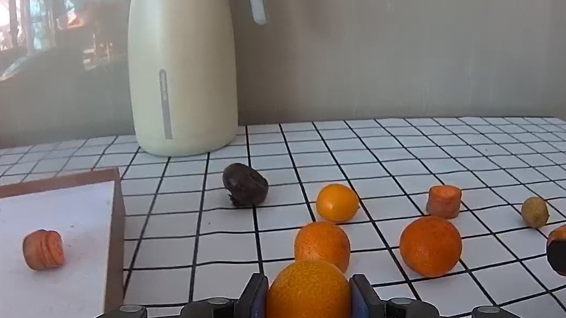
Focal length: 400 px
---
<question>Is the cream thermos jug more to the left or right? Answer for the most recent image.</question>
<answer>left</answer>
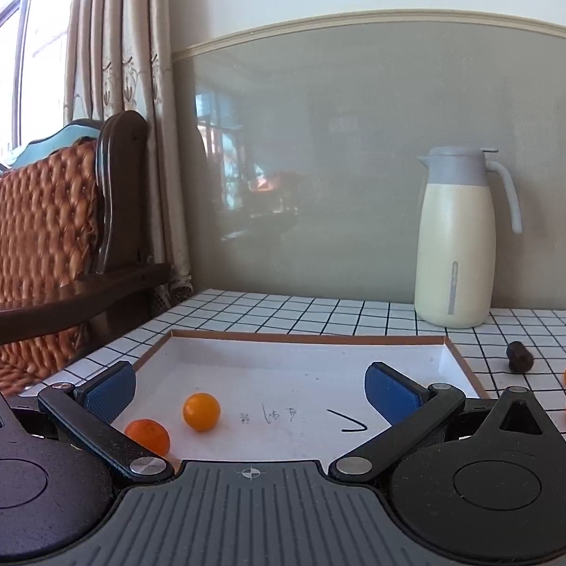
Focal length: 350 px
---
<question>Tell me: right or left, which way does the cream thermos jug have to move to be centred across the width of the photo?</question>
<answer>left</answer>
